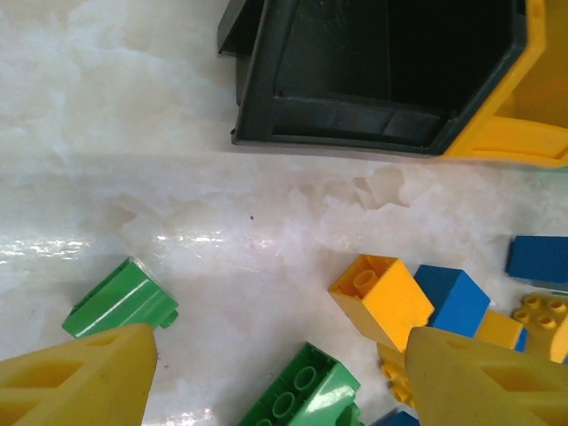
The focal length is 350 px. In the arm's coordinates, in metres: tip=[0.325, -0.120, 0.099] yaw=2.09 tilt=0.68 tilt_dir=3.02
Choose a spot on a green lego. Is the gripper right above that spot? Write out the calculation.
Green lego: pixel (314, 390)
Spot straight below the gripper: (204, 297)
Gap right in the image ~ 0.044 m
Gap up in the image ~ -0.042 m
Image right, in the arm's axes = (cos(yaw), sin(yaw)) = (cos(2.09), sin(2.09)) = (-0.496, 0.868)
Image up, in the arm's axes = (-sin(yaw), cos(yaw)) = (-0.868, -0.496)
Move = gap right * image right + gap up * image up = 0.044 * (-0.496, 0.868) + (-0.042) * (-0.868, -0.496) = (0.015, 0.059) m
Goal = tip + move = (0.325, -0.120) + (0.015, 0.059) = (0.340, -0.061) m
Distance to move = sqrt(0.015**2 + 0.059**2) = 0.061 m
Lined up (within 0.02 m)? 0.061 >= 0.02, so no
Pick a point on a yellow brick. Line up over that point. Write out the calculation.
Yellow brick: pixel (377, 293)
Spot straight below the gripper: (204, 297)
Gap right in the image ~ 0.079 m
Gap up in the image ~ 0.001 m
Image right, in the arm's axes = (cos(yaw), sin(yaw)) = (cos(2.09), sin(2.09)) = (-0.496, 0.868)
Image up, in the arm's axes = (-sin(yaw), cos(yaw)) = (-0.868, -0.496)
Move = gap right * image right + gap up * image up = 0.079 * (-0.496, 0.868) + 0.001 * (-0.868, -0.496) = (-0.040, 0.068) m
Goal = tip + move = (0.325, -0.120) + (-0.040, 0.068) = (0.285, -0.052) m
Distance to move = sqrt((-0.040)**2 + 0.068**2) = 0.079 m
Lined up before the move (within 0.02 m)? 0.079 >= 0.02, so no
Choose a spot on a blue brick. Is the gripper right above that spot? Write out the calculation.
Blue brick: pixel (537, 257)
Spot straight below the gripper: (204, 297)
Gap right in the image ~ 0.225 m
Gap up in the image ~ 0.015 m
Image right, in the arm's axes = (cos(yaw), sin(yaw)) = (cos(2.09), sin(2.09)) = (-0.496, 0.868)
Image up, in the arm's axes = (-sin(yaw), cos(yaw)) = (-0.868, -0.496)
Move = gap right * image right + gap up * image up = 0.225 * (-0.496, 0.868) + 0.015 * (-0.868, -0.496) = (-0.125, 0.188) m
Goal = tip + move = (0.325, -0.120) + (-0.125, 0.188) = (0.200, 0.068) m
Distance to move = sqrt((-0.125)**2 + 0.188**2) = 0.226 m
Lined up (within 0.02 m)? 0.226 >= 0.02, so no
